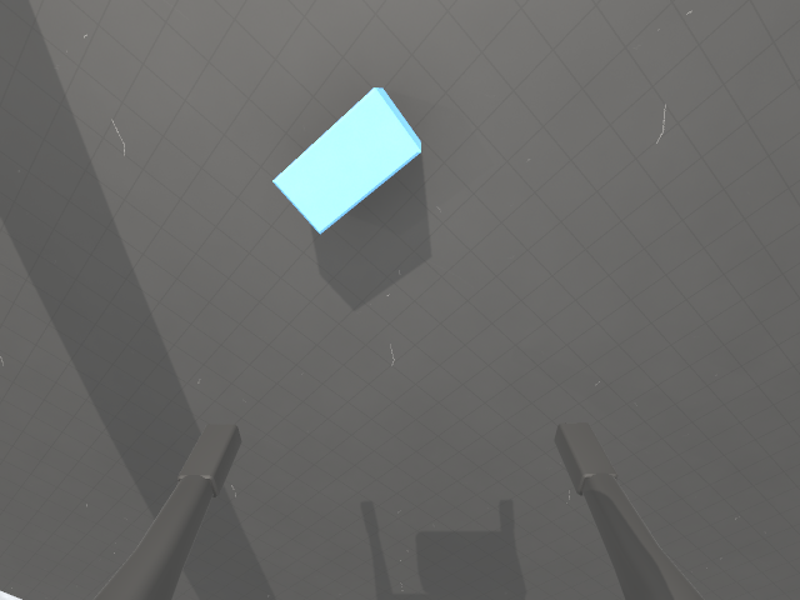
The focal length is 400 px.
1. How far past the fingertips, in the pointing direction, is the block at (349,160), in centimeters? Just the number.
9.2
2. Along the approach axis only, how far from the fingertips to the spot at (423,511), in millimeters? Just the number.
127
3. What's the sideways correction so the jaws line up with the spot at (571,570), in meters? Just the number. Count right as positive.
+0.164
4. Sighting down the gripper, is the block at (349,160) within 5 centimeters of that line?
No
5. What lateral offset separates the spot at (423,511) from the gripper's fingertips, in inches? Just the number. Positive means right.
+0.8
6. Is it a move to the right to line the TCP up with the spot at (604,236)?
Yes
